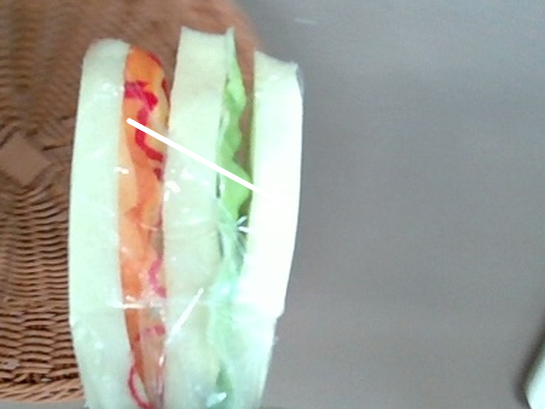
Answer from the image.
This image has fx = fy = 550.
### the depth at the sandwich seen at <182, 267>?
The depth is 99 mm.

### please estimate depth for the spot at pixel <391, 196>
Maybe 356 mm.

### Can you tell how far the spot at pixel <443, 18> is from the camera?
Estimated at 314 mm.

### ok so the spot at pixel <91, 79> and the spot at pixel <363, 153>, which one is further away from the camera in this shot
The more distant is the spot at pixel <363, 153>.

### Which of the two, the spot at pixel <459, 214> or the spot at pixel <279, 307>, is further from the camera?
The more distant is the spot at pixel <459, 214>.

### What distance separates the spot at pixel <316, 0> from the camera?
I'd estimate 302 mm.

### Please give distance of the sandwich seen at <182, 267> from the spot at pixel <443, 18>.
Best guess: 267 mm.

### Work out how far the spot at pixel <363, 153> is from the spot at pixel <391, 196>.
approx 35 mm

